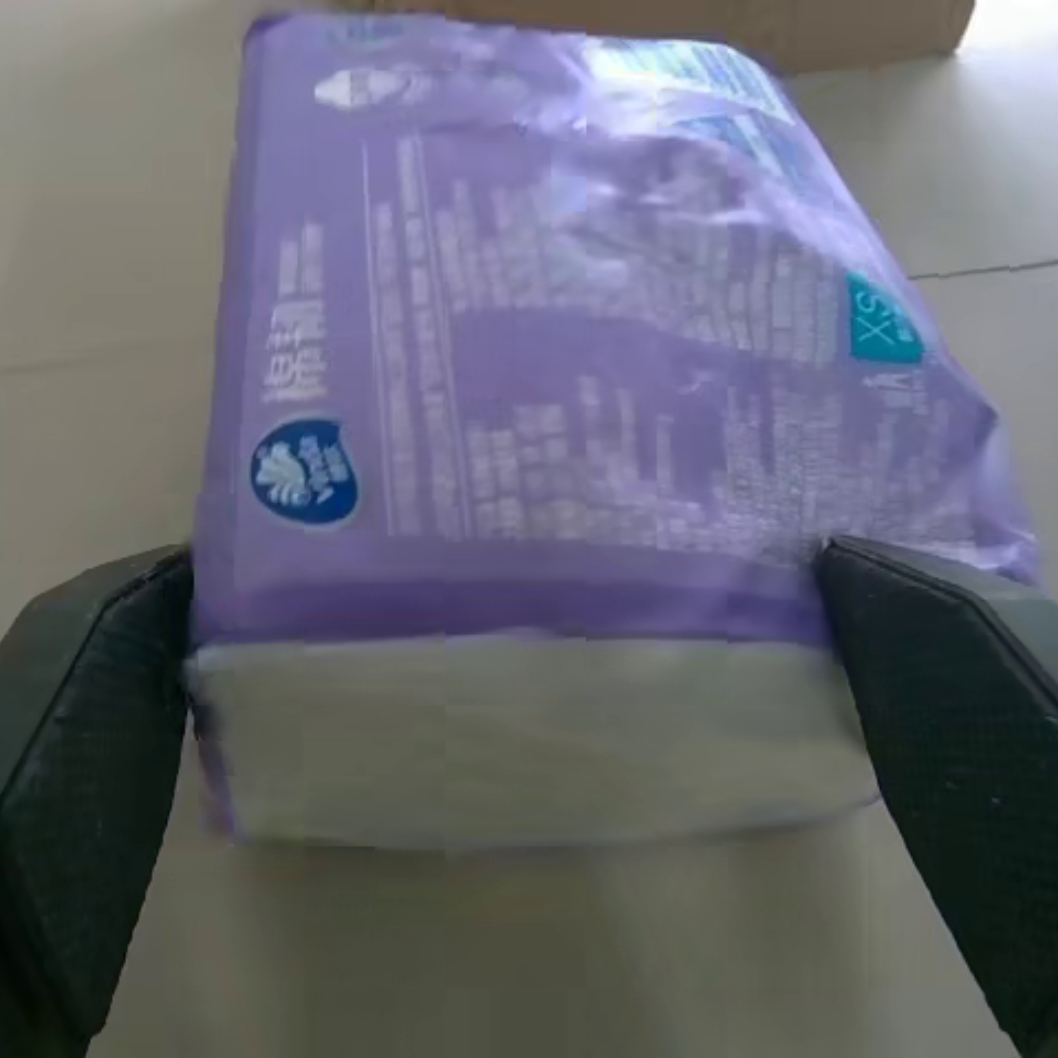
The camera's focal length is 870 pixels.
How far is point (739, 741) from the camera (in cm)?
9.7
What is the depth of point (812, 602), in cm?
9.2
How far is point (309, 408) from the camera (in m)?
0.092
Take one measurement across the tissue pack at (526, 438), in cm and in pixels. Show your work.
Real size: about 9.7 cm
Endpoints: (210, 421), (1009, 464)
Size in the image = sqrt((1009 - 210)^2 + (464 - 421)^2) = 800 px
